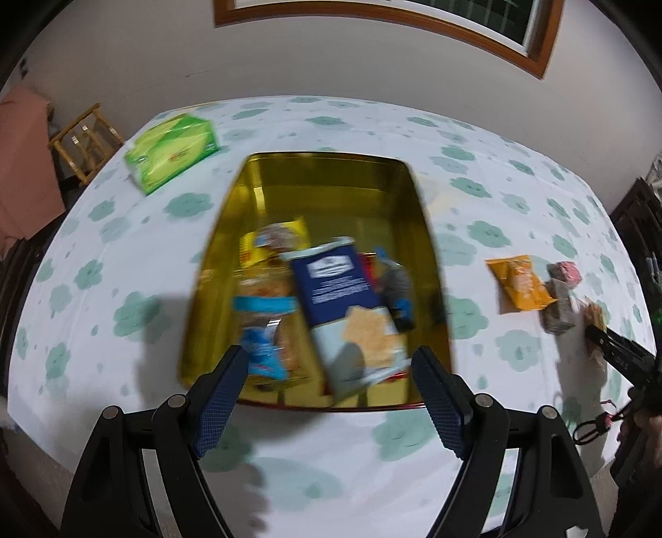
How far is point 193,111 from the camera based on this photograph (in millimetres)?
427

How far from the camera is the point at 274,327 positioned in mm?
151

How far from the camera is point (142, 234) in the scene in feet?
0.798

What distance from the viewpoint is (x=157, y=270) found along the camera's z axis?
0.722ft

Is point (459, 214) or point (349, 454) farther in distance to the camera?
point (459, 214)

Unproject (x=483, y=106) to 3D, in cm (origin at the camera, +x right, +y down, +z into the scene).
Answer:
(74.7, -84.7, 85.1)

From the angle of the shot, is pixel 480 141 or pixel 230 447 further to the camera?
pixel 480 141

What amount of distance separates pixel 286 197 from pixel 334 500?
0.956 ft

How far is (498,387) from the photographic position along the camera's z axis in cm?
17.8

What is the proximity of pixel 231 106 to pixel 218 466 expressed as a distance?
60.3 cm

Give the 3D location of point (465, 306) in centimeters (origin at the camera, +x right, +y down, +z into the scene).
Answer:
(12.8, 2.4, 21.7)

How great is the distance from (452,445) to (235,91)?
1.359 metres

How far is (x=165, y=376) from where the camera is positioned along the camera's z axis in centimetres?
17.1

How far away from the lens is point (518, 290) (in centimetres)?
20.6

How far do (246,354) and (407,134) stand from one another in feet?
1.403

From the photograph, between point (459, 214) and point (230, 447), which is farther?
point (459, 214)

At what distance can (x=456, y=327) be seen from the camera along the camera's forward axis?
20.6 centimetres

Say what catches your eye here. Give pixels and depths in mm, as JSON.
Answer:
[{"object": "blue-trimmed wrapper", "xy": [261, 331], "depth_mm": 148}, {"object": "green box", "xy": [174, 153], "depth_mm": 269}, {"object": "gold-lined tin", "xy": [331, 199], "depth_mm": 272}, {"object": "navy-and-pale cracker box", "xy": [348, 315], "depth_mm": 174}, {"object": "yellow packet", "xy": [273, 244], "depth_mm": 210}]
